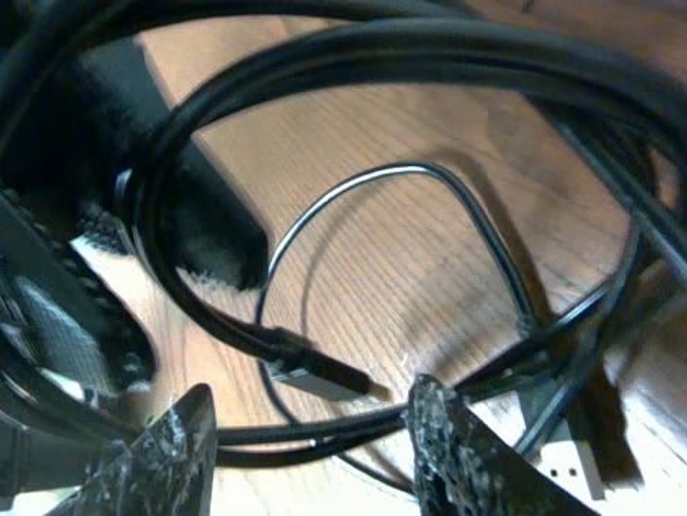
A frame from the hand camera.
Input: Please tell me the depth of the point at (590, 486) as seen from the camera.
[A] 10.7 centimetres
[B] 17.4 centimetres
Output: A
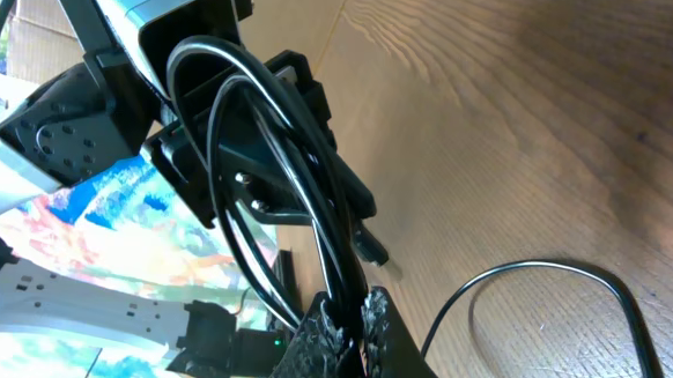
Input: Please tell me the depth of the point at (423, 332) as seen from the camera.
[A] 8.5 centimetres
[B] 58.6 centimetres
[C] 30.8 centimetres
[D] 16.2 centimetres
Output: C
